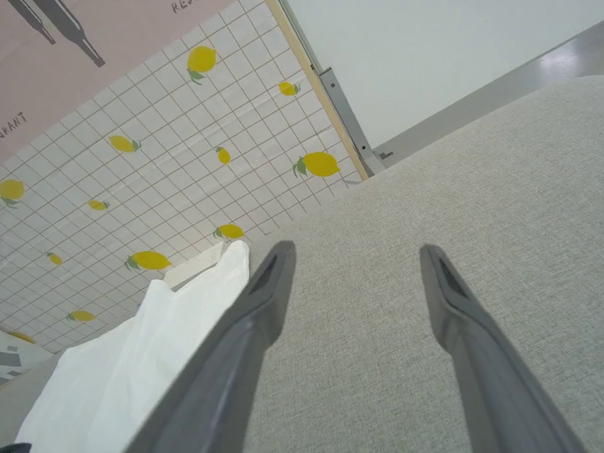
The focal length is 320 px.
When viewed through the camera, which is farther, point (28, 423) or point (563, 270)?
point (28, 423)

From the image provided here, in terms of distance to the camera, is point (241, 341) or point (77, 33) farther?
point (77, 33)

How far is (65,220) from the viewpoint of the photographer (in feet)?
3.126

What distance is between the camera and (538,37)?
2.947ft

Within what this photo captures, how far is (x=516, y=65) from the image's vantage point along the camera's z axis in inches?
37.13

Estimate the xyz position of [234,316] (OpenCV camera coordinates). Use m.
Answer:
(-0.017, 0.023, 0.085)

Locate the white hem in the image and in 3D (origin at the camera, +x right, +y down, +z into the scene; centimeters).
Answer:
(144, 355), at (-16.3, 13.5, 36.1)

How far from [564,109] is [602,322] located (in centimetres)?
26.2

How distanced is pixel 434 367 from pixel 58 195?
1023 mm

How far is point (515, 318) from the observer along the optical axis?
186 millimetres

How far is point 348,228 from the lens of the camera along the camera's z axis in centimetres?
34.7

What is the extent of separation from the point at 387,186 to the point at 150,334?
0.317m

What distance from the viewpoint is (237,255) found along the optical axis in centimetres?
42.2

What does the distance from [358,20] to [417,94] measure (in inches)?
11.20

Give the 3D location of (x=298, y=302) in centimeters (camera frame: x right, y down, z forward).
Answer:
(-0.2, 6.9, 29.7)

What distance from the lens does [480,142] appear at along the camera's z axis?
1.111ft

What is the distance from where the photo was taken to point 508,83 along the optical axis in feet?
3.204
